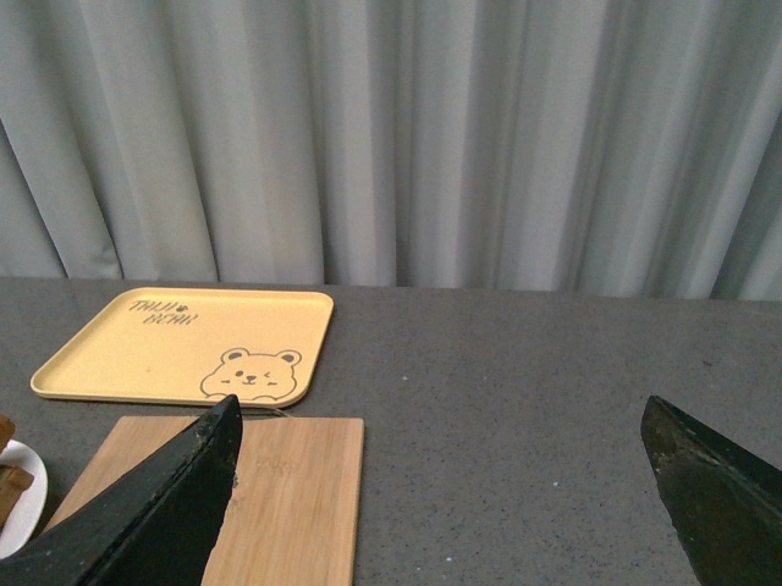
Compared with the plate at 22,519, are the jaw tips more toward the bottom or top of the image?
The jaw tips are nearer the top of the image than the plate at 22,519.

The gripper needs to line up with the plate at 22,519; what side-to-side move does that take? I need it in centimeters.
I'd say 29.9 centimeters to the left.

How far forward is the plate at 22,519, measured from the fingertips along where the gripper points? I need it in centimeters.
Roughly 16.5 centimeters.

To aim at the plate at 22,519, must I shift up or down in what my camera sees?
Should be down.

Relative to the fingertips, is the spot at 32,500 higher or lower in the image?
In the image, the spot at 32,500 appears lower than the fingertips.

